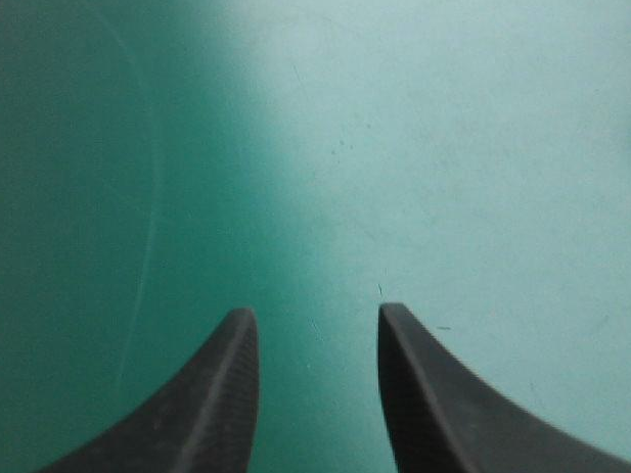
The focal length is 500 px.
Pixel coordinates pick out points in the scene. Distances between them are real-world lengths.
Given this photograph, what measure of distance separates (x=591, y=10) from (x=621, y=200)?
0.23m

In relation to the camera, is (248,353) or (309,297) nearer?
(248,353)

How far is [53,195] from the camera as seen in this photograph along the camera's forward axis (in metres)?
0.46

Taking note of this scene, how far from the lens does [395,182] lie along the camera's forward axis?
0.42 meters

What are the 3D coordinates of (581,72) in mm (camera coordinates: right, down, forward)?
(237, -148, 451)

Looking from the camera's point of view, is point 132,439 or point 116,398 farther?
point 116,398

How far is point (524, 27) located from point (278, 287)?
354 millimetres

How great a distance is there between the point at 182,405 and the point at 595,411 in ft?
1.01

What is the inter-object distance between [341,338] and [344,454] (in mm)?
72

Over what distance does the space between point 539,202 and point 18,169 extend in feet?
1.51

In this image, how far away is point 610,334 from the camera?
33.2cm

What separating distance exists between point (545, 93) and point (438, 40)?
11.9 centimetres

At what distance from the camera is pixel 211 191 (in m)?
0.43

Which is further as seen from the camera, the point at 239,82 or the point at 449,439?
the point at 239,82

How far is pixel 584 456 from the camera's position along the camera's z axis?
0.06 metres

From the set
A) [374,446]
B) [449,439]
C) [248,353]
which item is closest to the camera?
[449,439]

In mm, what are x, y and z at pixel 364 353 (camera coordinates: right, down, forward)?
(33, 79, 346)

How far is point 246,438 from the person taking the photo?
0.11m

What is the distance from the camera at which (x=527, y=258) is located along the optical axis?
1.201 ft

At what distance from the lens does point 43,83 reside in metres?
0.54

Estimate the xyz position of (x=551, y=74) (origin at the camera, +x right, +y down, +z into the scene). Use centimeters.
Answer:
(21.3, -14.7, 45.4)

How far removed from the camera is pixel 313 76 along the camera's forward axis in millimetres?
495

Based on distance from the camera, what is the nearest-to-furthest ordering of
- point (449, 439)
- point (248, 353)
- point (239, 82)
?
point (449, 439) < point (248, 353) < point (239, 82)
